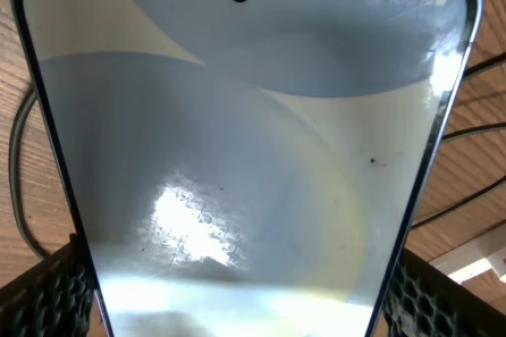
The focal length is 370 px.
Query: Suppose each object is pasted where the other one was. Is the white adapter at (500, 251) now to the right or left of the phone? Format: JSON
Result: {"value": "left"}
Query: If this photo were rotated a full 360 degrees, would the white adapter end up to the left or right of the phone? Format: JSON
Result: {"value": "right"}
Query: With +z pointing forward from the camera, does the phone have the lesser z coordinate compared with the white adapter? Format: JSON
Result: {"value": "yes"}
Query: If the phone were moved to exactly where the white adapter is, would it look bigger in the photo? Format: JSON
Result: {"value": "no"}
